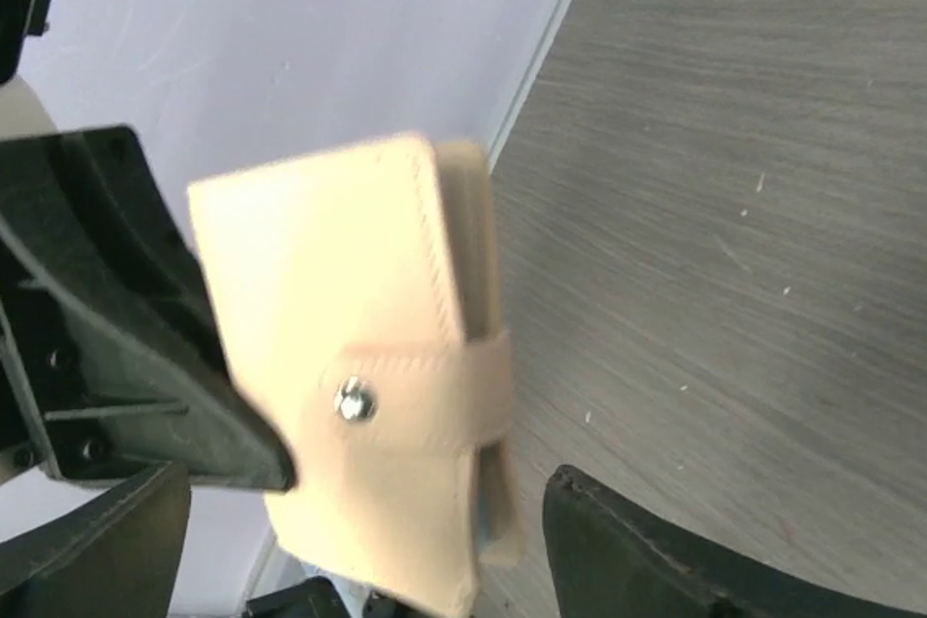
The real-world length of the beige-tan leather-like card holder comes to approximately 10.3 cm.
